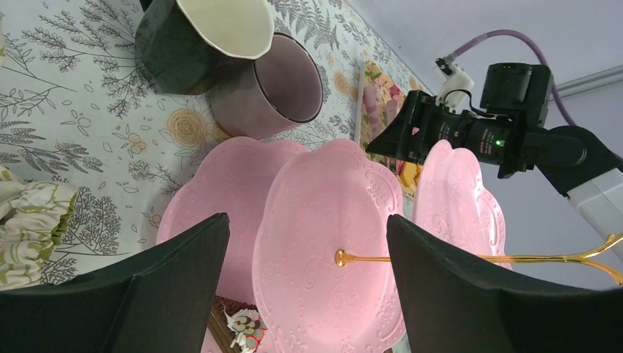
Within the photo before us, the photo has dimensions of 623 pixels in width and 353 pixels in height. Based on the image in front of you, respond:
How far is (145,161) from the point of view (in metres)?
0.27

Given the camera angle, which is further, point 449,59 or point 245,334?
point 449,59

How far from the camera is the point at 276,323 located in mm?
207

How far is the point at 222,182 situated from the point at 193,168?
3.0cm

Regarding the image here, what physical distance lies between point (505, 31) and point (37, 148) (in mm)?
772

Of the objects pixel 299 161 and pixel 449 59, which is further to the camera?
pixel 449 59

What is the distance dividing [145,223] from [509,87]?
1.349ft

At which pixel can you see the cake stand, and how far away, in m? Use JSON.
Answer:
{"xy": [330, 220], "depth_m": 0.263}

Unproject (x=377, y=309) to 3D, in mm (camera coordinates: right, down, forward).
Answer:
(61, 122, 296)

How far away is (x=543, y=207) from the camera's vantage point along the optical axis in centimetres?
74.1

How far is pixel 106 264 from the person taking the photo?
0.778 ft

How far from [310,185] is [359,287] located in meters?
0.11

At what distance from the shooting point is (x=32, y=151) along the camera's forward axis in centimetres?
21.9

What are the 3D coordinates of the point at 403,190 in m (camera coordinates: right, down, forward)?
(0.164, 0.020, 0.572)

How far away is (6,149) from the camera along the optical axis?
0.21 metres

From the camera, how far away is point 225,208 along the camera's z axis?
0.31 m

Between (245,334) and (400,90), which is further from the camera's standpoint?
(400,90)

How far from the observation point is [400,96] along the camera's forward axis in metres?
0.65
